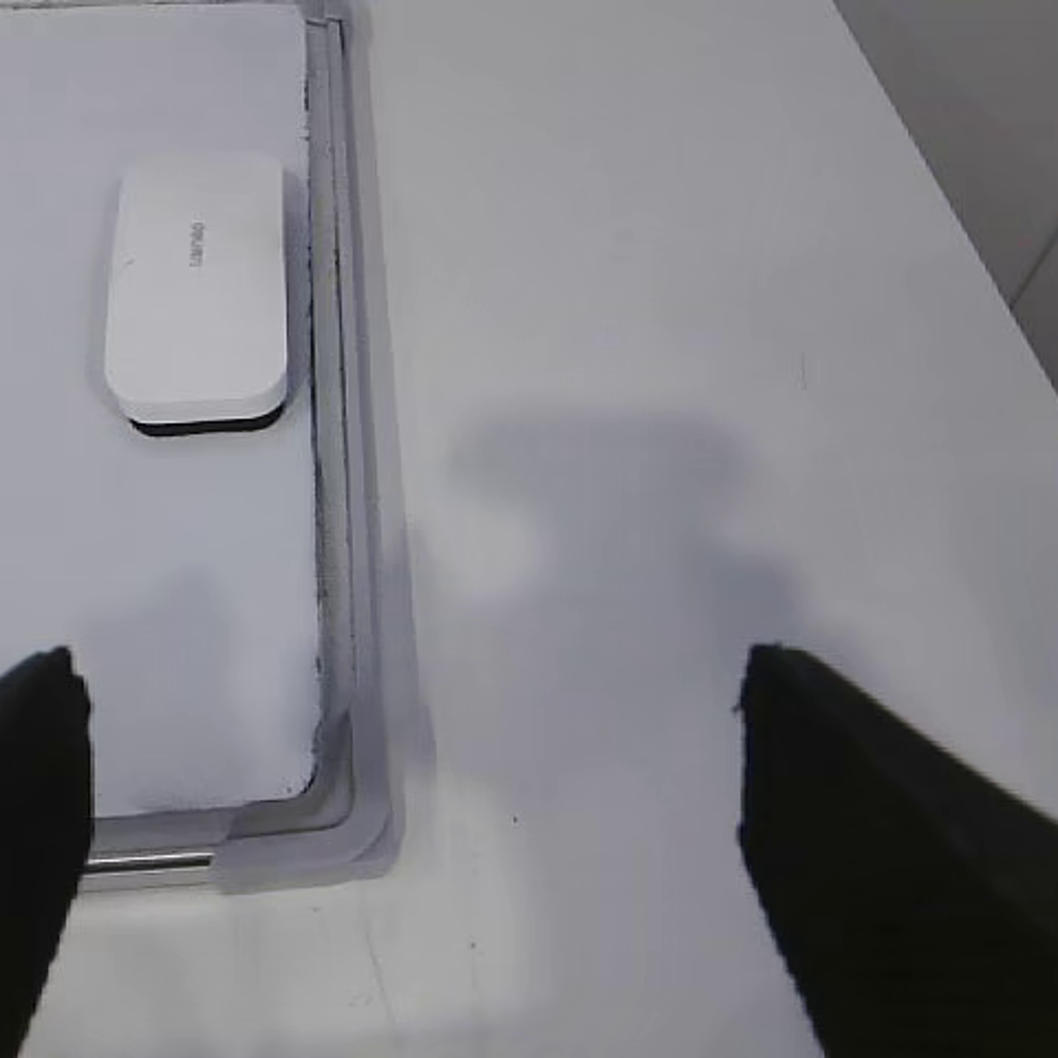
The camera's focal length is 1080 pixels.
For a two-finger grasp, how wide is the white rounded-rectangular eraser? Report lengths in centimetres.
The white rounded-rectangular eraser has a width of 6.1 cm.
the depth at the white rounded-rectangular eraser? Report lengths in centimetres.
The white rounded-rectangular eraser lies at roughly 37.5 cm from the camera.
